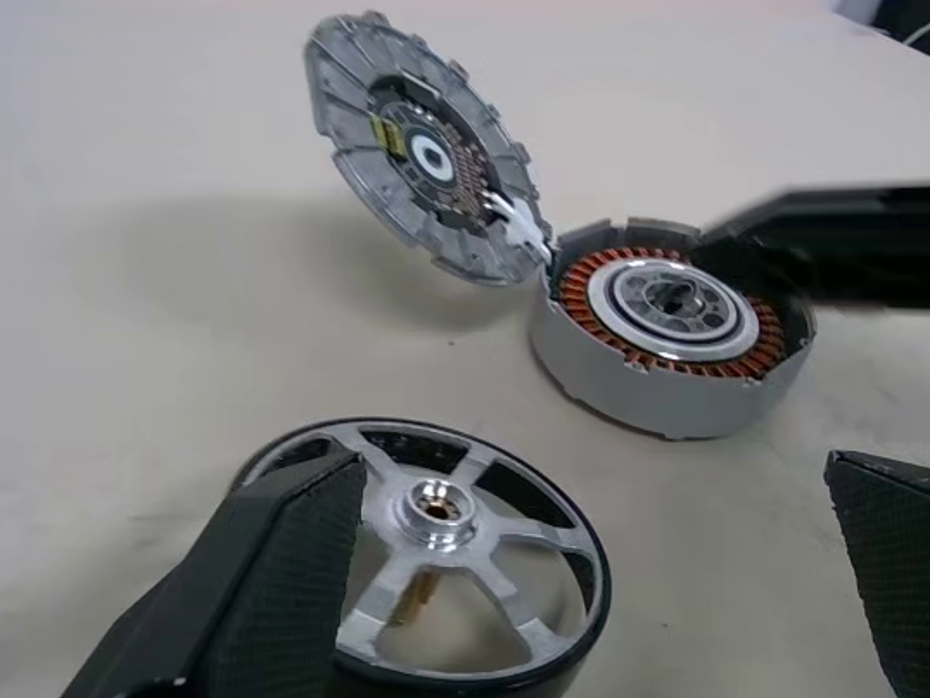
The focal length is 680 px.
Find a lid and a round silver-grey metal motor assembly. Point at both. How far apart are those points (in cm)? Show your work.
Lid: at (427, 156), depth: about 20.7 cm
Round silver-grey metal motor assembly: at (681, 355), depth: about 20.5 cm
Gap across the image: about 9.9 cm
Depth gap = 20.7 - 20.5 = 0.2 cm
Total distance = sqrt(gap across the image^2 + depth gap^2) = sqrt(9.9^2 + 0.2^2) = 9.9 cm
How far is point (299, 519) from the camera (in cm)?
7.7
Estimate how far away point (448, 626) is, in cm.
14.9
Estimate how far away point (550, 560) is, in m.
0.17
